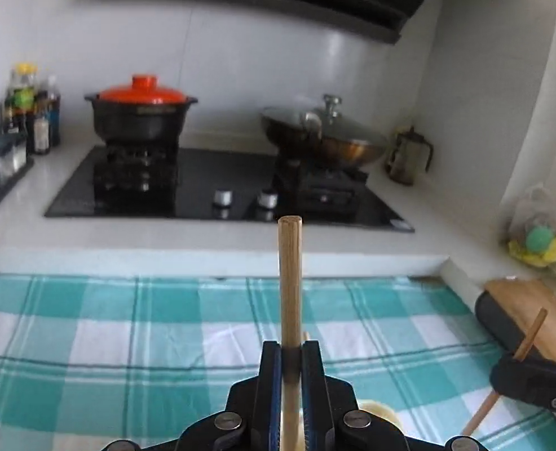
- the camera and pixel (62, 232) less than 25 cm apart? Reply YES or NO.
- NO.
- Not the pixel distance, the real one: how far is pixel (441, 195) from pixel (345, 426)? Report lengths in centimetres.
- Approx. 104.5 cm.
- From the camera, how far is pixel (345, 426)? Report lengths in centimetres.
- Approx. 7.0 cm.
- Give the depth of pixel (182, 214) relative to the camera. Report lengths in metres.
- Approx. 0.597 m.
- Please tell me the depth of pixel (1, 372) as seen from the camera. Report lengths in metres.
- Approx. 0.293 m.
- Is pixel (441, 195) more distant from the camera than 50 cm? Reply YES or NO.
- YES.
